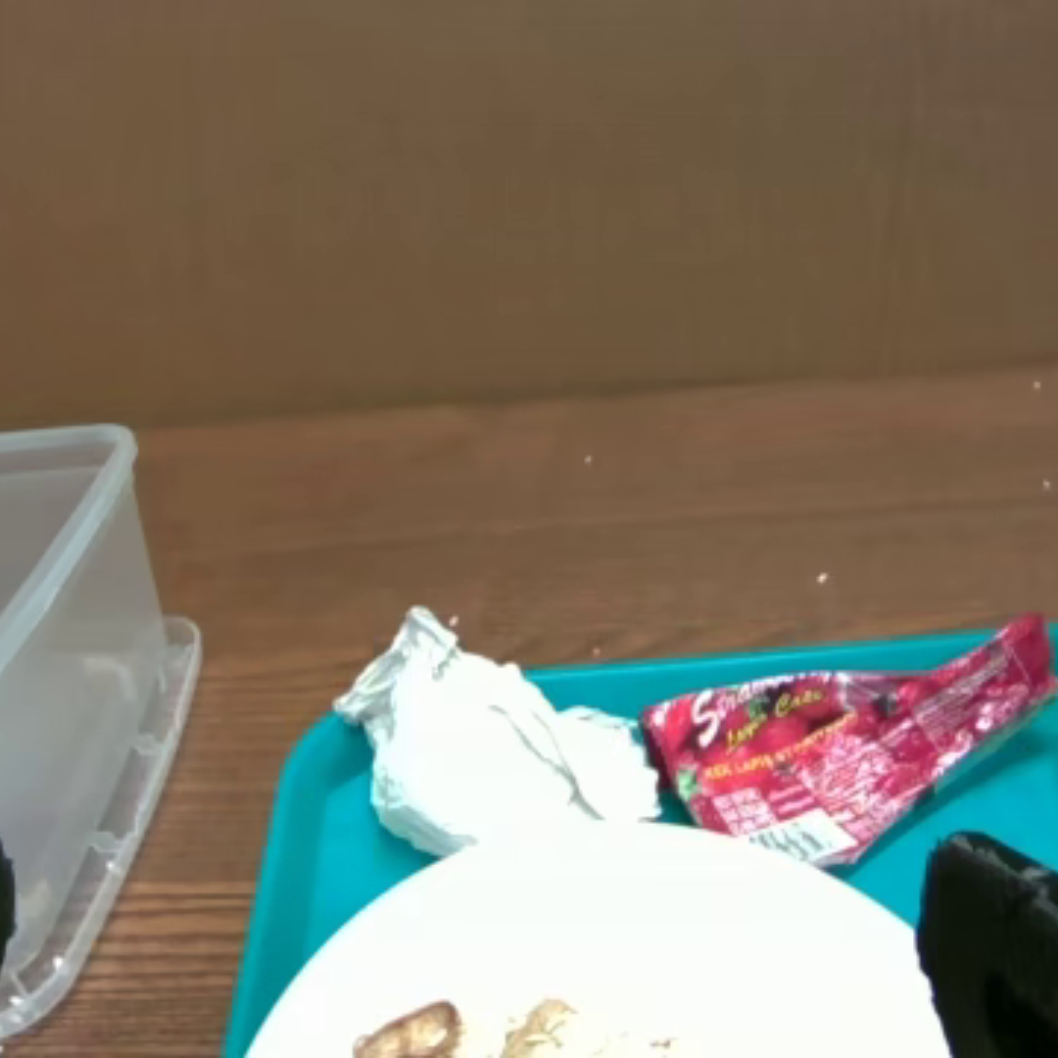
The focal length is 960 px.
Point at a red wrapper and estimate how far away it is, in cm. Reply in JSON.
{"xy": [803, 759], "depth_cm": 30.3}
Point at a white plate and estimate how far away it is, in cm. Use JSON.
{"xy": [653, 924], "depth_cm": 25.6}
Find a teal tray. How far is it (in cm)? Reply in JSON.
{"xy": [1044, 794], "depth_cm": 29.9}
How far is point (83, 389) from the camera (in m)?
0.640
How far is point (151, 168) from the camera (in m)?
0.562
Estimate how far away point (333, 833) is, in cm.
31.3
